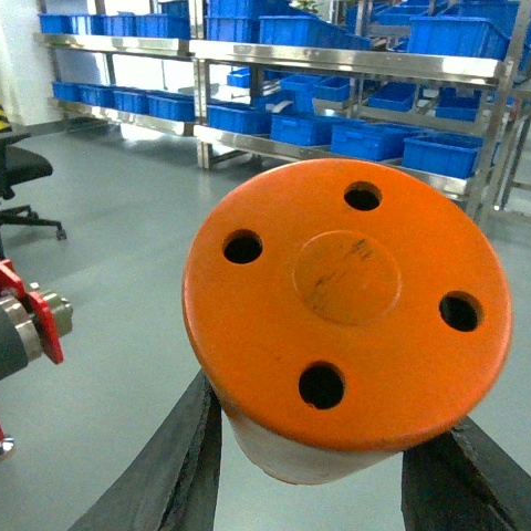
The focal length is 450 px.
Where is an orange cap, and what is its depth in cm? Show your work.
Pixel: (345, 315)
Endpoints: (184, 305), (510, 305)
Apparent size = 510 − 184 = 326 px
True size ≈ 4.7 cm
Distance from the camera = focal length × true size ÷ apparent size = 450 × 4.7 ÷ 326 = 6.5 cm
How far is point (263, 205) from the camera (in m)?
0.07
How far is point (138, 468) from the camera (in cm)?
6.9
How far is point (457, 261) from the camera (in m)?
0.07
